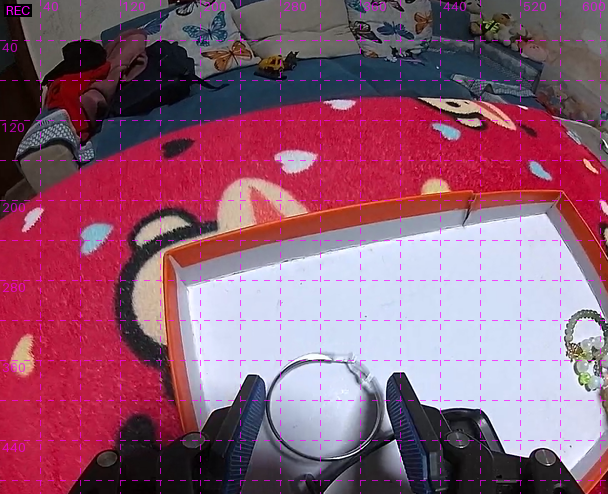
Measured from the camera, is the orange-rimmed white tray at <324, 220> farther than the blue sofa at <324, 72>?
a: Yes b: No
b
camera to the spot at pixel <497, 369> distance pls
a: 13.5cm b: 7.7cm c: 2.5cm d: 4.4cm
a
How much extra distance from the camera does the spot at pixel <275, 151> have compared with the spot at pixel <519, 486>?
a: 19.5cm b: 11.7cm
a
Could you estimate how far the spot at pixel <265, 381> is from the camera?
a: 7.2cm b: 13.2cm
b
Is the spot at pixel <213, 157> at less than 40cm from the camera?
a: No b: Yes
b
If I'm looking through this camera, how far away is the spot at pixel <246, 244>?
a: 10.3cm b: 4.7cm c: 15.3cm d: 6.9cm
c
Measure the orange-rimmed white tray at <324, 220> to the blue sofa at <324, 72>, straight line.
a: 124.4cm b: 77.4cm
a
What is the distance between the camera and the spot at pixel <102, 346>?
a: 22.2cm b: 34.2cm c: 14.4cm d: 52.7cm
c
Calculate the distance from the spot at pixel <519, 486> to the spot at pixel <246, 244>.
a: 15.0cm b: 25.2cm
a
